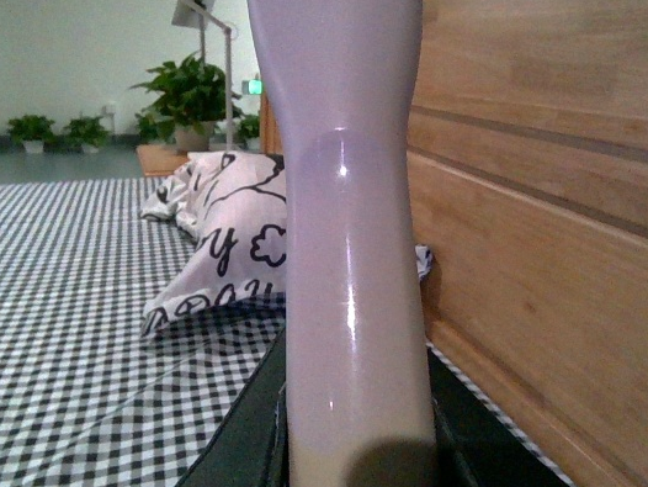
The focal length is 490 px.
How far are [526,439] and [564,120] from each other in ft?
1.177

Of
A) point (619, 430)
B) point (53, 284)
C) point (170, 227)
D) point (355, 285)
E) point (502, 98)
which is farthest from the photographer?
point (170, 227)

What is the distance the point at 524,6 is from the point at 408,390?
0.572 m

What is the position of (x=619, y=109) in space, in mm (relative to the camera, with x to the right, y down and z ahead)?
(263, -120, 443)

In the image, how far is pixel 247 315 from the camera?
28.78 inches

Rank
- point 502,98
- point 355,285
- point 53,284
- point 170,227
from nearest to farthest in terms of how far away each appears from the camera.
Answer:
point 355,285, point 502,98, point 53,284, point 170,227

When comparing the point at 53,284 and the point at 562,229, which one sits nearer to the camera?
the point at 562,229

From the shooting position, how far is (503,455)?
2.62 inches

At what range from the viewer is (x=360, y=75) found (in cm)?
9.7

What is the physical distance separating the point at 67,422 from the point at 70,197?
78.2 cm

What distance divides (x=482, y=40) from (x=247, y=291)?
1.429ft

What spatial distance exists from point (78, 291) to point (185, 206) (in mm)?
268

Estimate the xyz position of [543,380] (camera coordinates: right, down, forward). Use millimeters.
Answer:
(242, 151, 551)

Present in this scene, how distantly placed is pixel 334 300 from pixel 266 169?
0.742 meters

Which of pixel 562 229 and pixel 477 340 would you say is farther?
pixel 477 340

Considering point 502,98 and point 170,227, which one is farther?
point 170,227

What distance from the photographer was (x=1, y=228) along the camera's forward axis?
95.6 centimetres

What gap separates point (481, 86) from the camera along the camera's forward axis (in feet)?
1.985

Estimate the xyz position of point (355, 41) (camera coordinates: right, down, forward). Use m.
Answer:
(0.006, -0.041, 0.098)

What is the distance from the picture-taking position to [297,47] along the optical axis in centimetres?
10.1

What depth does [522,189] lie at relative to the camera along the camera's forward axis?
0.560 meters

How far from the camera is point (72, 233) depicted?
3.157ft

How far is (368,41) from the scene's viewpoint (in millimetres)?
98
